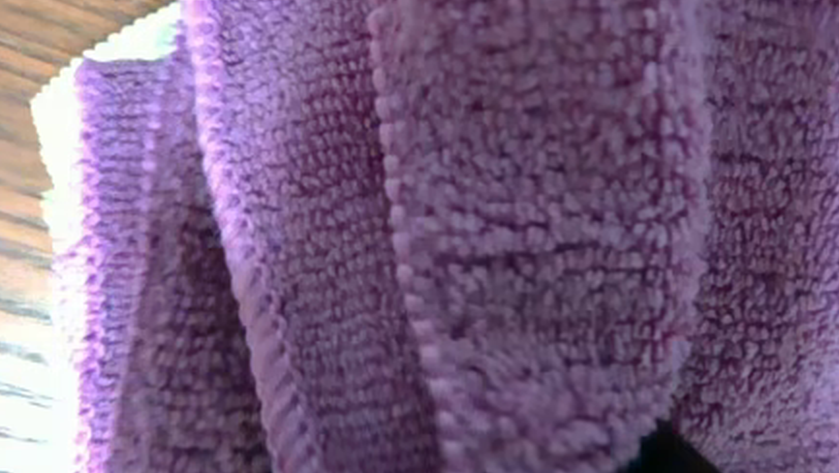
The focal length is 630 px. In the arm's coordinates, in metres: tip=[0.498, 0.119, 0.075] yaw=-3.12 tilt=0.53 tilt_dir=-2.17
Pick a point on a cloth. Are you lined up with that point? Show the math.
Cloth: pixel (539, 183)
Going straight down, the gripper lands at: (484, 448)
Gap right in the image: about -0.002 m
Gap up in the image: about 0.040 m
Image right, in the arm's axes = (cos(yaw), sin(yaw)) = (cos(-3.12), sin(-3.12)) = (-1.000, -0.022)
Image up, in the arm's axes = (-sin(yaw), cos(yaw)) = (0.022, -1.000)
Move = gap right * image right + gap up * image up = -0.002 * (-1.000, -0.022) + 0.040 * (0.022, -1.000) = (0.003, -0.040) m
New position = tip + move = (0.498, 0.119) + (0.003, -0.040) = (0.501, 0.079) m
Distance to move = sqrt(0.003^2 + (-0.040)^2) = 0.040 m
Lined up (within 0.02 m)? 0.040 >= 0.02, so no
